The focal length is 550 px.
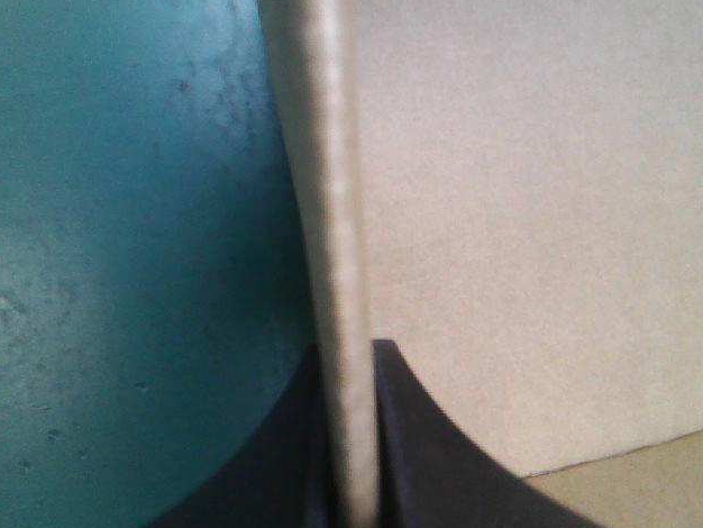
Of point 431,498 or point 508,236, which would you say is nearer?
point 431,498

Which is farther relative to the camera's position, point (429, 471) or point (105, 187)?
point (105, 187)

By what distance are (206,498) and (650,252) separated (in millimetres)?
180

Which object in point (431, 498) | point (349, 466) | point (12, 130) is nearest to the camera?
point (431, 498)

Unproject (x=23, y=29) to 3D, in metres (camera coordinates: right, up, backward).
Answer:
(-0.092, 0.066, -0.153)

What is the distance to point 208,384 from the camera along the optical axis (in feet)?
0.598

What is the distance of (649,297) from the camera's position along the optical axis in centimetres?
19.9

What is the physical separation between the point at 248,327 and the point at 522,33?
4.98 inches

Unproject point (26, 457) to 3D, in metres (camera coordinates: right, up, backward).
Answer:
(-0.102, -0.061, -0.179)

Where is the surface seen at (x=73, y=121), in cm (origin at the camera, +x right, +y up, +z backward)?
(-8.0, 4.1, -16.0)

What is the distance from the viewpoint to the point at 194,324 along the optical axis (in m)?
0.178

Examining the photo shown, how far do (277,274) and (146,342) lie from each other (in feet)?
0.151

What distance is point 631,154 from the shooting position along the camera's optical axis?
0.187m

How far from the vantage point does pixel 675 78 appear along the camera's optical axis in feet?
0.601

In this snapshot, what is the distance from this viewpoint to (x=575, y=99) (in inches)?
7.04

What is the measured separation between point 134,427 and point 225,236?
6.8 centimetres

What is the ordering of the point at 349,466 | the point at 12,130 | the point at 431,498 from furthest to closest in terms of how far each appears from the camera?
the point at 12,130 → the point at 349,466 → the point at 431,498

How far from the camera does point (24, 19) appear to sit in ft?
0.500

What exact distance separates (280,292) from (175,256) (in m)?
0.034

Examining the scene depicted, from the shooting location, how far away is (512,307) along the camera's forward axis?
0.629 feet

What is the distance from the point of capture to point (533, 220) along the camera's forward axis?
0.186 m

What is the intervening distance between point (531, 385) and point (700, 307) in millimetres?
67

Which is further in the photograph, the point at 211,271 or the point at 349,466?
the point at 211,271
